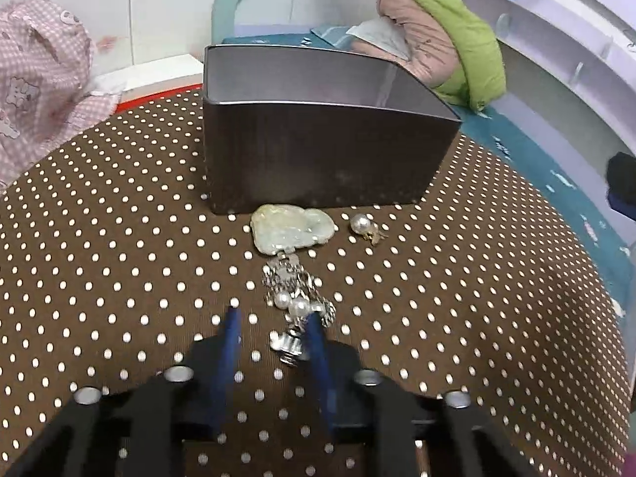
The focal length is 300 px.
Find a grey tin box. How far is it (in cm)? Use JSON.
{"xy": [322, 156], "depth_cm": 14.4}
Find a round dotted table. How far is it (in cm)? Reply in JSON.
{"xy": [75, 270], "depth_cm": 13.4}
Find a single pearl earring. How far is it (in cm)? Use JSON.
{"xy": [364, 226], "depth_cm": 16.2}
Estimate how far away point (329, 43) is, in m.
1.290
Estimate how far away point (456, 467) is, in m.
0.042
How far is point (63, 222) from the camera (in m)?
0.151
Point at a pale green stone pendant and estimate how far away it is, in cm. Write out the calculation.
Pixel: (290, 233)
Endpoints: (252, 233), (331, 219)
Size in pixels = √((331 − 252)² + (233 − 219)²) = 80 px
Real size ≈ 4.3 cm
Distance = focal length × real size / size in pixels = 300 × 4.3 / 80 = 16.1 cm
